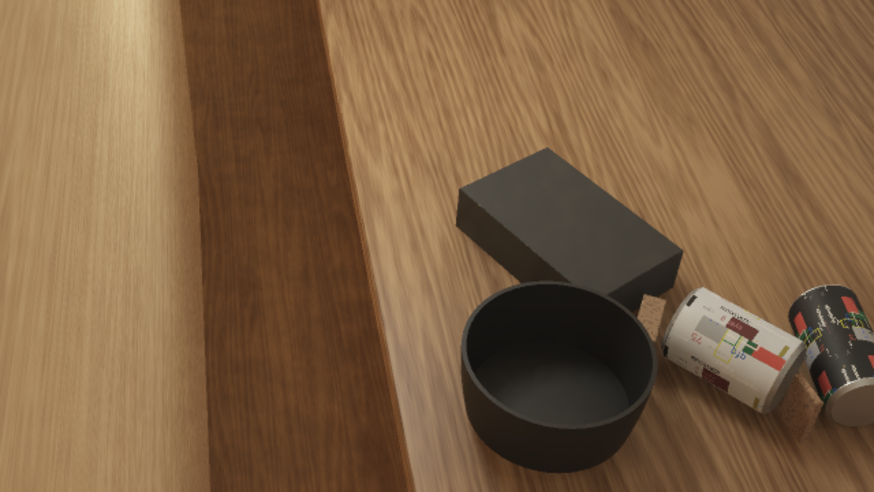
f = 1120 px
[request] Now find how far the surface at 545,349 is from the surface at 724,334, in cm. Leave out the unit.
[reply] 17
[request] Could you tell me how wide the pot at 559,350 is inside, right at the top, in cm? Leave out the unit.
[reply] 16
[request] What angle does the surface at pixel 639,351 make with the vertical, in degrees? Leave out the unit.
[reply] 4
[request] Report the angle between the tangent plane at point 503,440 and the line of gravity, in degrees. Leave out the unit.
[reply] 8
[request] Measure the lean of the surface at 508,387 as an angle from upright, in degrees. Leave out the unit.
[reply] 90
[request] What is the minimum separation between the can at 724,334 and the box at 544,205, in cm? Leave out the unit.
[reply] 5
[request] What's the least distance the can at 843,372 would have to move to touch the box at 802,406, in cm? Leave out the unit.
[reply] 2
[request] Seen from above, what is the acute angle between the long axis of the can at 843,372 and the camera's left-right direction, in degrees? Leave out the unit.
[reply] 86
